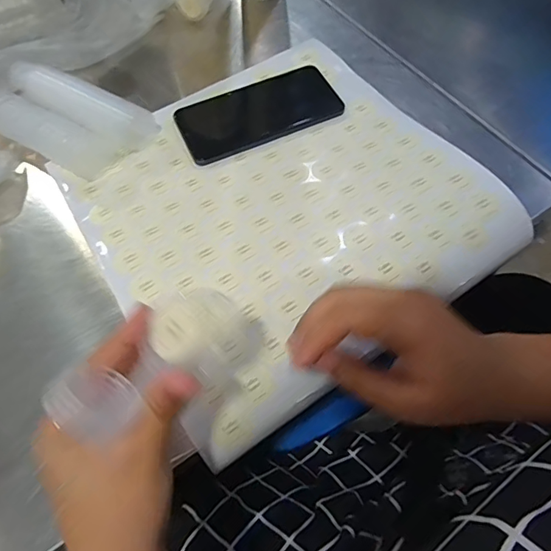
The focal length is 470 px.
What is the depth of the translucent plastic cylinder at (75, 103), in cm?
47.0
